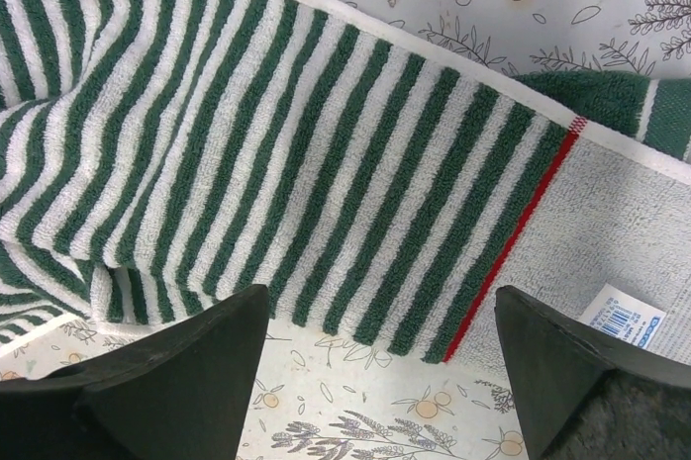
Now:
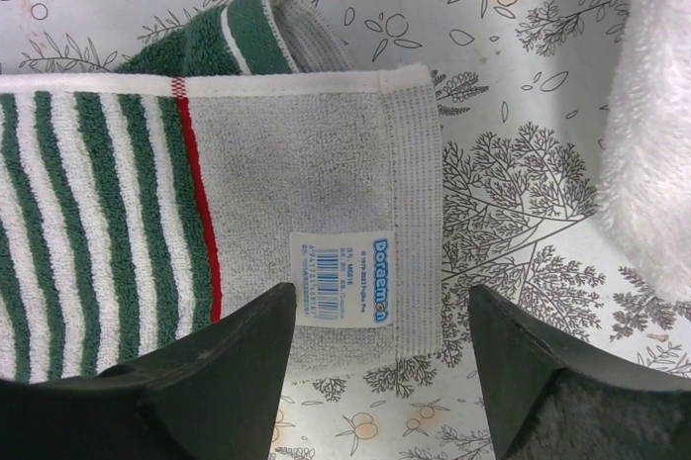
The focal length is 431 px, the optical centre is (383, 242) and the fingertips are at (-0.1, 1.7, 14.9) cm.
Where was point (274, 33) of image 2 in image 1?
out of view
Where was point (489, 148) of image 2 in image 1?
out of view
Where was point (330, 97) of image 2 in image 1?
out of view
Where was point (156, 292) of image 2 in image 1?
[434, 262]
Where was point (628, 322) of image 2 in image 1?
out of view
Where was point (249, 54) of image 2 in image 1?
[655, 130]
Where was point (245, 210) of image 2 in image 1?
[553, 237]
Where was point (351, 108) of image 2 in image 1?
out of view
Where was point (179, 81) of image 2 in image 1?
[582, 120]
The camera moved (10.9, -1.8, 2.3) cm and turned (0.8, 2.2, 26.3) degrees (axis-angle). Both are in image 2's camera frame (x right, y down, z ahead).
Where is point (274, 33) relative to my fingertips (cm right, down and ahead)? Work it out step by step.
In image 1: out of view, so can't triangulate
Depth: about 13.3 cm
Right of the camera = (x - centre x) * depth / focal length = (274 - 383) * 13.3 / 431 = -3.4 cm
Down from the camera = (y - centre y) * depth / focal length = (33 - 242) * 13.3 / 431 = -6.4 cm
From the fingertips = (right, down, depth) - fingertips = (-3.4, -6.4, 13.3) - (-0.1, 1.7, 14.9) = (-3.3, -8.1, -1.6) cm
If I closed now, would that point be between the fingertips? no
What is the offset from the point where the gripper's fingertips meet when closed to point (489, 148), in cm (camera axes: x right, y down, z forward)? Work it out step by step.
In image 1: out of view, so can't triangulate
Depth: about 16.7 cm
Right of the camera = (x - centre x) * depth / focal length = (489 - 383) * 16.7 / 431 = 4.1 cm
Down from the camera = (y - centre y) * depth / focal length = (148 - 242) * 16.7 / 431 = -3.6 cm
From the fingertips = (right, down, depth) - fingertips = (4.1, -3.6, 16.7) - (-0.1, 1.7, 14.9) = (4.2, -5.3, 1.8) cm
If I closed now, would that point be between the fingertips? no
